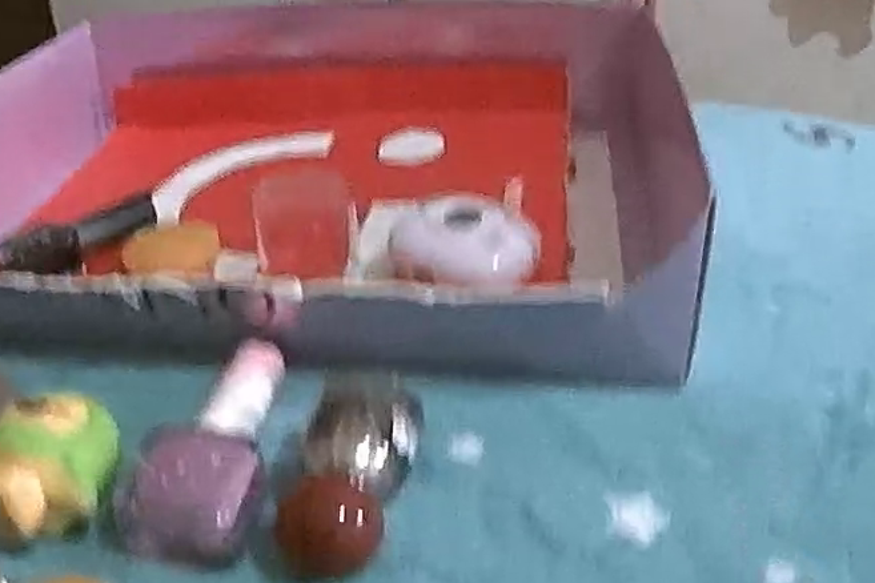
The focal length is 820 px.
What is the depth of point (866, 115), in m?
1.146
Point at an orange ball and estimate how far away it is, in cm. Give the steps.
Location: (330, 527)
Edges: (275, 527), (384, 527)
Size in the image = 384 - 275 = 109 px
Actual size: about 2.6 cm
Distance from the camera = focal length * actual size / size in the image = 820 * 2.6 / 109 = 19.6 cm
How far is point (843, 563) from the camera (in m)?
0.185
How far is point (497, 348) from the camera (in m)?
0.240
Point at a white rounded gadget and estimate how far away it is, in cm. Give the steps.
Location: (456, 238)
Edges: (392, 231), (538, 249)
Size in the image = sqrt((538 - 392)^2 + (249 - 231)^2) = 147 px
Actual size: about 5.1 cm
Distance from the camera = focal length * actual size / size in the image = 820 * 5.1 / 147 = 28.4 cm
